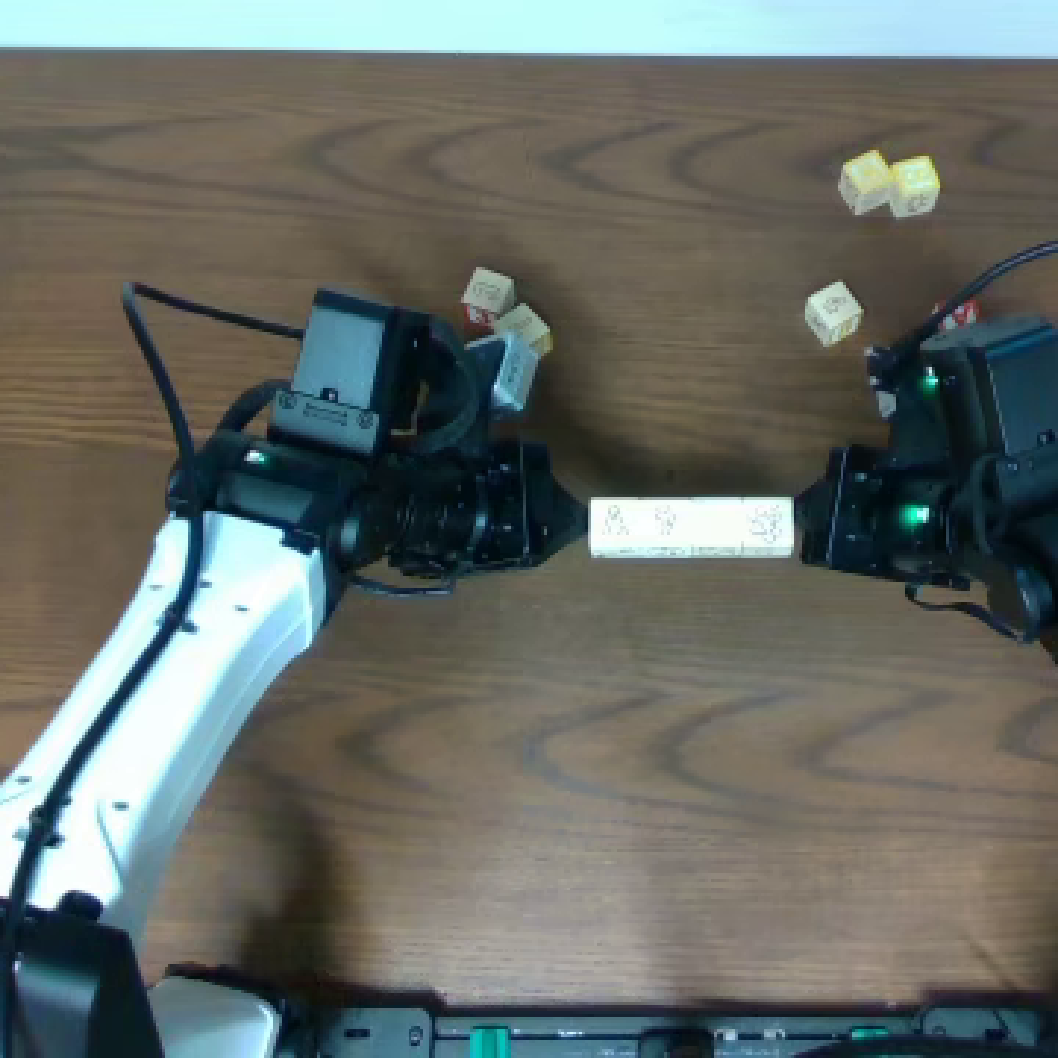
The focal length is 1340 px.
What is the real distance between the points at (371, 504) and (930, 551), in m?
0.275
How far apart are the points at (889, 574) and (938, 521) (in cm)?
6.1
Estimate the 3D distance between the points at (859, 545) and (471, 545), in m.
0.202
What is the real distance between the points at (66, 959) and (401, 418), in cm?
30.8
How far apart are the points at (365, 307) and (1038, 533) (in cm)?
31.0
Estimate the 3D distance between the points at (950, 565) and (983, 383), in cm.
10.5
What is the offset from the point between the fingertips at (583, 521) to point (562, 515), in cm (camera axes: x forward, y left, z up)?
-0.9, 1.2, 0.3
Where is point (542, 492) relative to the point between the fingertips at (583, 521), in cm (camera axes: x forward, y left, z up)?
-3.4, 2.2, 1.6
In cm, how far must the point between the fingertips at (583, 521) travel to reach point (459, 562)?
10.2
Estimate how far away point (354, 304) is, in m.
0.608
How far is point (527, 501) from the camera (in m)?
0.689
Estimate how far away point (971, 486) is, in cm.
64.9
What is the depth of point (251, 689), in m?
0.528
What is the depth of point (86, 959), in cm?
40.2
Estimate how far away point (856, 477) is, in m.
0.693
